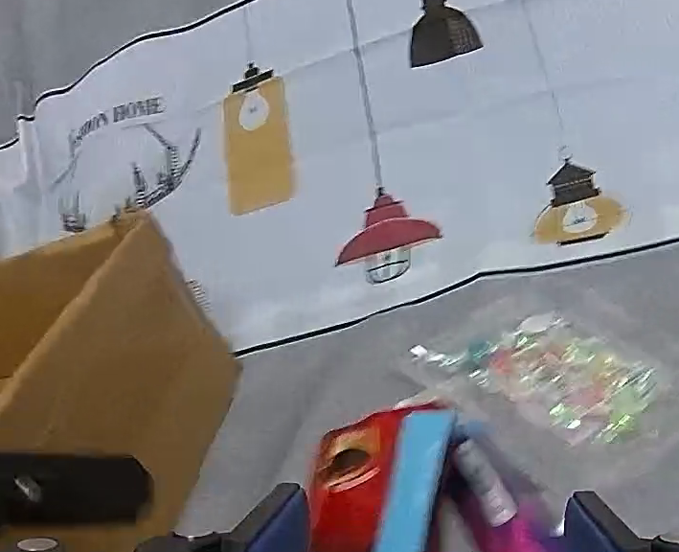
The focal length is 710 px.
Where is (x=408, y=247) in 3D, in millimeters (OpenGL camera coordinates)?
(48, 20, -498)

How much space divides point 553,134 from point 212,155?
28.4 cm

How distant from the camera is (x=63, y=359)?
0.34 m

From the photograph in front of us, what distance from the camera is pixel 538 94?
0.49 metres

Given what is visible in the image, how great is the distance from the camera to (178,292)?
1.456 feet

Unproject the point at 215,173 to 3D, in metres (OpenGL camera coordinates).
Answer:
(-0.106, 0.087, -0.596)

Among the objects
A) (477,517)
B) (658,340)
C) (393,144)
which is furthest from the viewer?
(393,144)

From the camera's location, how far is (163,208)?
0.61 m

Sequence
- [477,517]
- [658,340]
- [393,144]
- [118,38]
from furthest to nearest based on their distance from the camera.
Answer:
[118,38]
[393,144]
[658,340]
[477,517]

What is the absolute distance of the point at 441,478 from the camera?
309 millimetres

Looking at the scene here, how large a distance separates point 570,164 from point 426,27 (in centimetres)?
16.3

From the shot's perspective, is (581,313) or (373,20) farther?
(373,20)

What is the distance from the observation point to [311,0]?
1.908 ft

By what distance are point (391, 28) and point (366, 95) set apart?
0.06 meters

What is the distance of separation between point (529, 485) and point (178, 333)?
23.9 centimetres

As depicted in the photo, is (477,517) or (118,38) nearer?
(477,517)

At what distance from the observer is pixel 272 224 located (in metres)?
0.56

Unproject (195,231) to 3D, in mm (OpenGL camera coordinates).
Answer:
(-121, 38, -592)

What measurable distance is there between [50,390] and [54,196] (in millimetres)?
399

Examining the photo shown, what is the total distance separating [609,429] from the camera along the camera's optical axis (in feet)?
0.96

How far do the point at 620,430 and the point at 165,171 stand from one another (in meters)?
0.46

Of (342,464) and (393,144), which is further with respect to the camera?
(393,144)

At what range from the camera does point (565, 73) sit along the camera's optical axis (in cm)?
48.5
